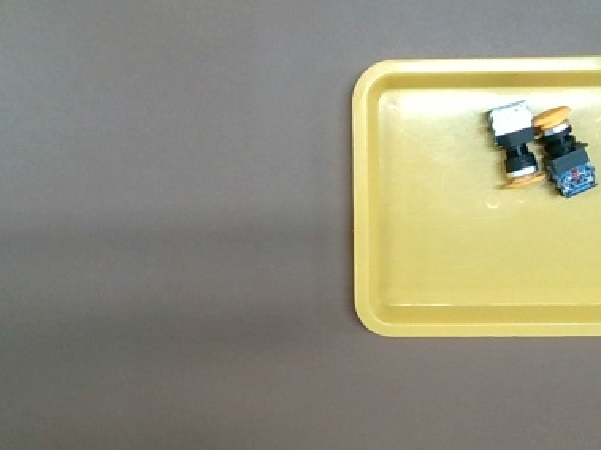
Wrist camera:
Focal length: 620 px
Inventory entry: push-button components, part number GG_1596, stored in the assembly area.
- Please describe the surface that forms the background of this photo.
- The background is a plain, greyish-brown surface.
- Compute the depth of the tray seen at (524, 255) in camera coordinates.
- 600 mm
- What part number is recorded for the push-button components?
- GG_1596
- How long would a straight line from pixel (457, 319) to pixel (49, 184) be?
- 433 mm
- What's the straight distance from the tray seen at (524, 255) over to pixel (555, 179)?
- 84 mm
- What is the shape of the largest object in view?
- Rectangular with rounded corners
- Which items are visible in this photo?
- A yellow tray and two push-button components with orange-yellow heads are visible.
